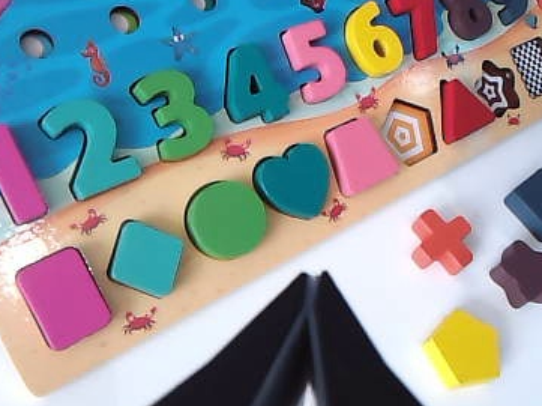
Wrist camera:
**Would point (460, 133) be more than 80 cm from the camera in this shot?**
no

**Which of these is closer to the viewer: point (515, 140) or point (114, 45)?**
point (114, 45)

**distance from camera to point (524, 26) (centimeters)?**
40.5 cm

**Along the viewing direction, how far away is point (201, 284) (centimeters)?**
29.3 cm

**Checking: how far is point (301, 299) from my camera right now (centimeters)?**
10.8 cm

